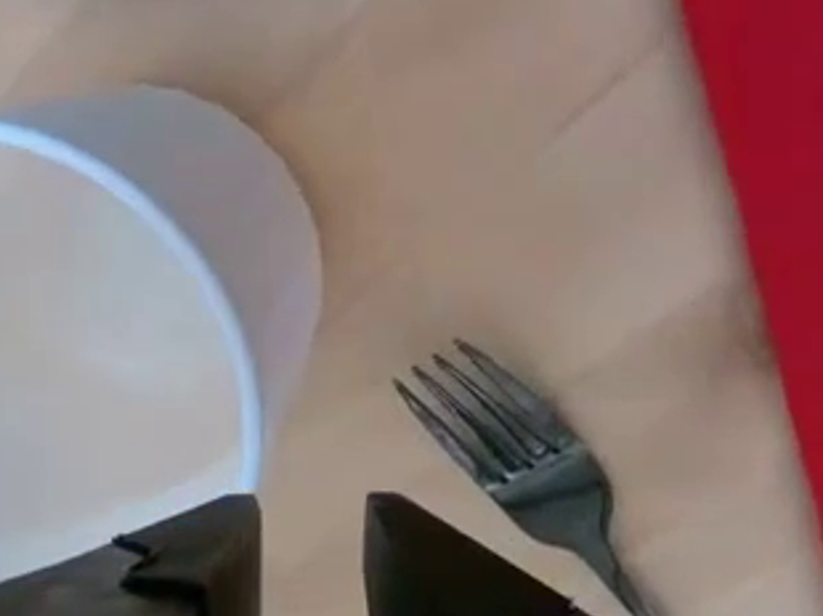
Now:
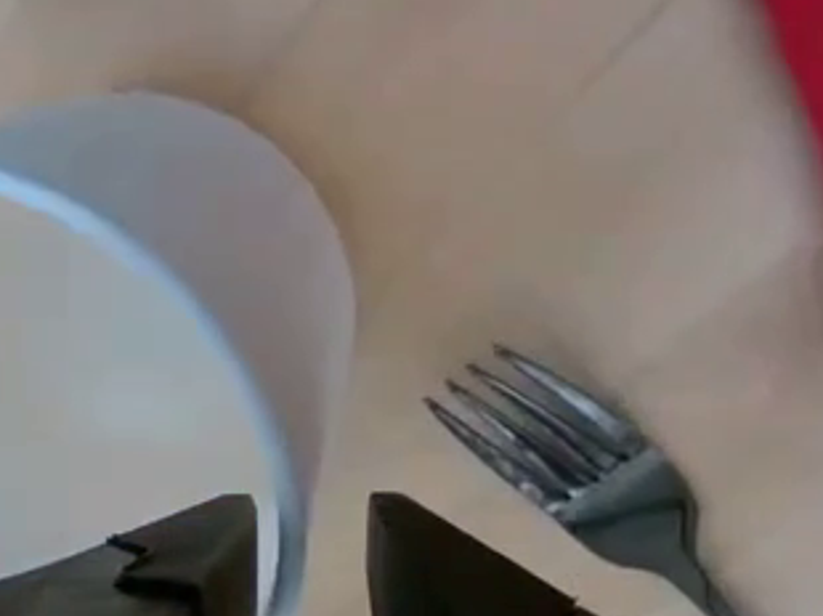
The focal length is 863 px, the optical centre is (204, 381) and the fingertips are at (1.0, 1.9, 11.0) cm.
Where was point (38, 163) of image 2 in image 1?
[93, 140]
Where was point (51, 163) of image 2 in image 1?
[103, 142]
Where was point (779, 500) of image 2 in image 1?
[680, 497]
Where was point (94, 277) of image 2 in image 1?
[116, 245]
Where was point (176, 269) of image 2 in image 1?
[199, 247]
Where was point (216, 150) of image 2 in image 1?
[237, 147]
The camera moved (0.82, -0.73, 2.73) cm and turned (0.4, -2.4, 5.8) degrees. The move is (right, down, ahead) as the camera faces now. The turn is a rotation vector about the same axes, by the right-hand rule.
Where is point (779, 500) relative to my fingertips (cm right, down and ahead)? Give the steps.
Same point in image 1: (680, 497)
Lens distortion: small
Corrected for the turn = (680, 497) rotated by (-0.4, 2.4, -5.8) degrees = (739, 454)
Shift in y = 454 - 500 = -46 px
Pixels from centre = 454 - 381 = 73 px
Depth = (focal length * move down - pixels from centre * move ahead) / shift = (863 * (-0.73) - 73 * 2.73) / (-46) = (-629.99 - 199.29) / (-46) = -829.28 / (-46) = 18.0 cm
Right of the camera = (x - centre x) * depth / focal length = (779 - 204) * 18.0 / 863 = 12.0 cm
Down from the camera = (y - centre y) * depth / focal length = (500 - 381) * 18.0 / 863 = 2.5 cm
Offset = (right, down, depth) - fingertips = (12.0, 2.5, 18.0) - (1.0, 1.9, 11.0) = (11.0, 0.6, 7.0) cm
Would the fingertips close on that exact spot? no
